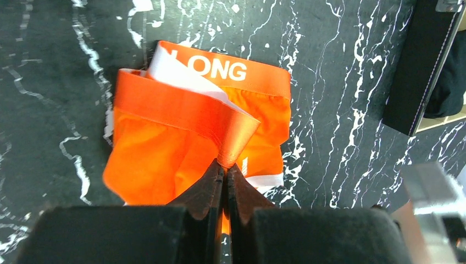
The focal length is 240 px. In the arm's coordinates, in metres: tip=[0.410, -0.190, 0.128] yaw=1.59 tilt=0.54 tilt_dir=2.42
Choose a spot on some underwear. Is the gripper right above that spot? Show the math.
Underwear: pixel (201, 109)
Going straight down, the gripper lands at: (185, 104)
Gap right in the image ≈ -0.002 m
Gap up in the image ≈ 0.019 m, ignoring height (the point only appears below the landing spot because of the viewpoint)
Image right, in the arm's axes = (cos(yaw), sin(yaw)) = (cos(1.59), sin(1.59)) = (-0.019, 1.000)
Image up, in the arm's axes = (-sin(yaw), cos(yaw)) = (-1.000, -0.019)
Move = gap right × image right + gap up × image up = -0.002 × (-0.019, 1.000) + 0.019 × (-1.000, -0.019) = (-0.019, -0.002) m
New position = tip + move = (0.410, -0.190) + (-0.019, -0.002) = (0.391, -0.192) m
Distance to move = √((-0.019)² + (-0.002)²) = 0.019 m
Lined up (within 0.02 m)? 0.019 < 0.02, so yes
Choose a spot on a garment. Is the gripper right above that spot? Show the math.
Garment: pixel (445, 103)
Going straight down, the gripper lands at: (185, 104)
Gap right in the image ≈ 0.304 m
Gap up in the image ≈ -0.014 m
Image right, in the arm's axes = (cos(yaw), sin(yaw)) = (cos(1.59), sin(1.59)) = (-0.019, 1.000)
Image up, in the arm's axes = (-sin(yaw), cos(yaw)) = (-1.000, -0.019)
Move = gap right × image right + gap up × image up = 0.304 × (-0.019, 1.000) + (-0.014) × (-1.000, -0.019) = (0.008, 0.304) m
New position = tip + move = (0.410, -0.190) + (0.008, 0.304) = (0.418, 0.114) m
Distance to move = √(0.008² + 0.304²) = 0.304 m
Lined up (within 0.02 m)? 0.304 ≥ 0.02, so no
